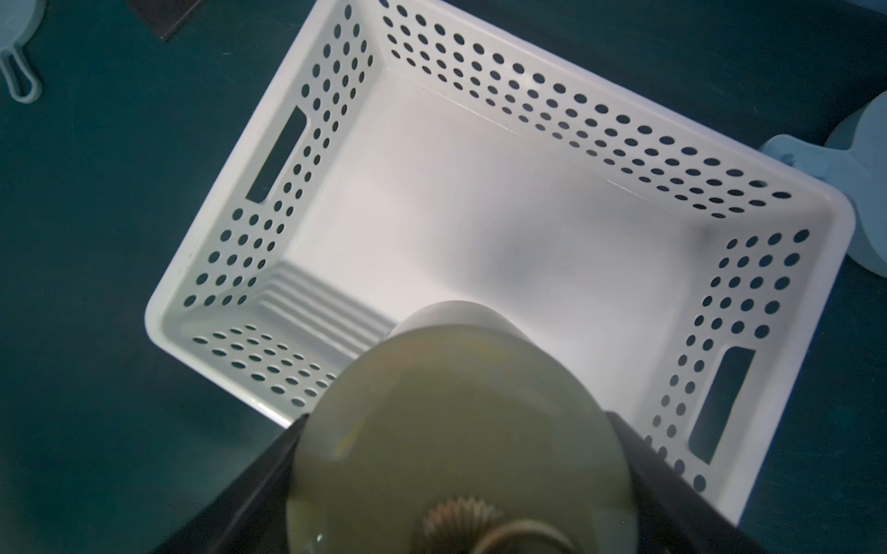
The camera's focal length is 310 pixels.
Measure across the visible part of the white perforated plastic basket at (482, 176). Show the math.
Actual span ≈ 34.2 cm
Opposite edges: (233, 152), (781, 413)
Span in the image = sqrt((781 - 233)^2 + (413 - 152)^2) = 607 px
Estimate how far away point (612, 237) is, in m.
0.257
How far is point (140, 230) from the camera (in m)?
0.272
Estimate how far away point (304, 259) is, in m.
0.263
